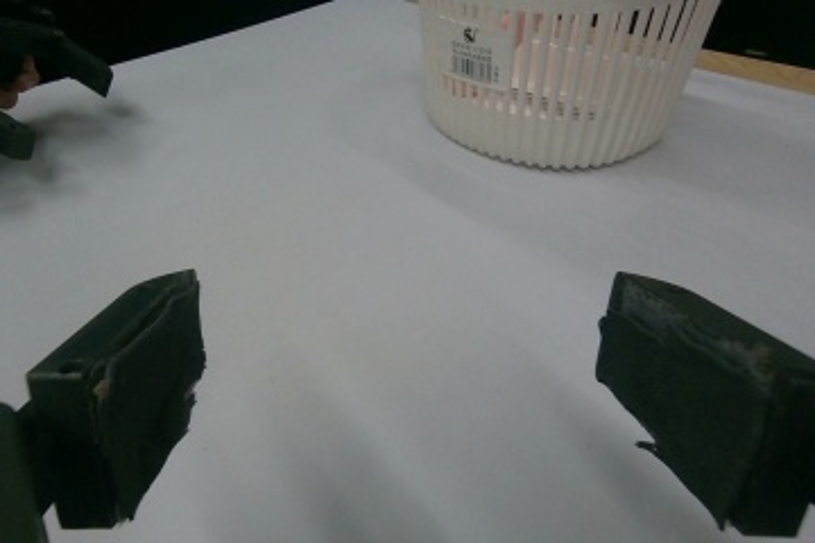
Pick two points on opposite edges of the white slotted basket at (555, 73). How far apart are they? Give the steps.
Actual size ≈ 13.4 cm
Edge pixels: (426, 84), (682, 84)
Size in the image = 682 - 426 = 256 px
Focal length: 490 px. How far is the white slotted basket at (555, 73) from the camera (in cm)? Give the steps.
Depth = focal length * actual size / size in the image = 490 * 13.4 / 256 = 25.6 cm
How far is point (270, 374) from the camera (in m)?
0.191
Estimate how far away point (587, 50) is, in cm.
22.6
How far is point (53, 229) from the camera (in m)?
0.286
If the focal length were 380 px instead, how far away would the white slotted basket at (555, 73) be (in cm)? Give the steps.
Depth = focal length * actual size / size in the image = 380 * 13.4 / 256 = 19.9 cm
